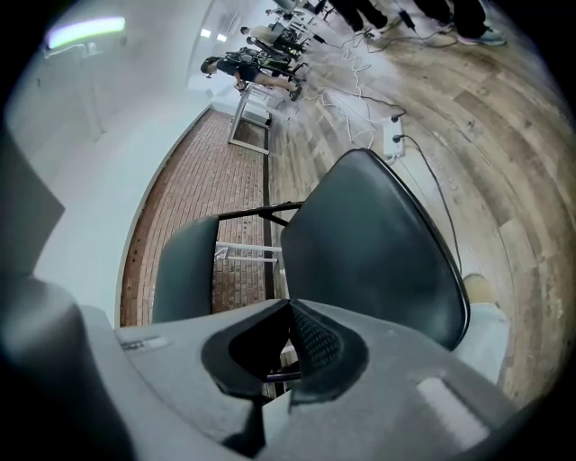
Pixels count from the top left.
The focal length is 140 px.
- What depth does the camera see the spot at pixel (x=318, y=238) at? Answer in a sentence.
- The spot at pixel (x=318, y=238) has a depth from the camera of 0.30 m.
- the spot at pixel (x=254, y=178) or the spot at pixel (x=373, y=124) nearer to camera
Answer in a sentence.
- Looking at the spot at pixel (x=254, y=178) and the spot at pixel (x=373, y=124), the camera sits closer to the spot at pixel (x=373, y=124).
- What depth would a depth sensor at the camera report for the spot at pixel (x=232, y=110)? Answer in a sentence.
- Relative to the camera, the spot at pixel (x=232, y=110) sits at a depth of 2.26 m.
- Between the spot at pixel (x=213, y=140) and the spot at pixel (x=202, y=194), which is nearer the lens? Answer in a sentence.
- Between the spot at pixel (x=202, y=194) and the spot at pixel (x=213, y=140), the lens is nearest to the spot at pixel (x=202, y=194).
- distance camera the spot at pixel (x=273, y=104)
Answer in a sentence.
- The distance from the camera to the spot at pixel (x=273, y=104) is 2.52 m.
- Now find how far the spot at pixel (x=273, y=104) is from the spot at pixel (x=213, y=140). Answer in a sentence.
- The direct distance between the spot at pixel (x=213, y=140) and the spot at pixel (x=273, y=104) works out to 1.88 m.
